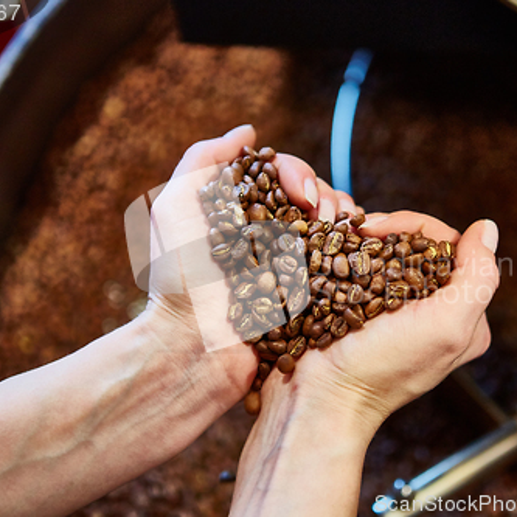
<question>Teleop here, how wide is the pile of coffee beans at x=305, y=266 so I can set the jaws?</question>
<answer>Approx. 13.6 cm.</answer>
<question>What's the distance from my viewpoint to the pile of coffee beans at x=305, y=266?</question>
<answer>Approx. 35.1 cm.</answer>
